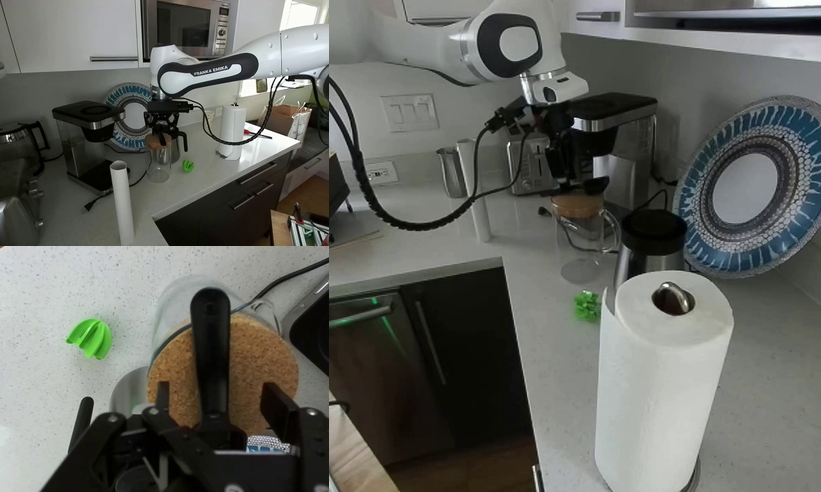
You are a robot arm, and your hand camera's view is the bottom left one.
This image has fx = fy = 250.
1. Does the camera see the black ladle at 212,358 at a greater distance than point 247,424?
No.
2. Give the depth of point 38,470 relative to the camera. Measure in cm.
55.7 cm.
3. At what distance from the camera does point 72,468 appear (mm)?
86 mm.
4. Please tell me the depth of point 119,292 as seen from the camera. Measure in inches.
14.3 in.
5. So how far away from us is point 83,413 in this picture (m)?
0.356 m.
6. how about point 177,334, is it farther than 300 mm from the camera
No.
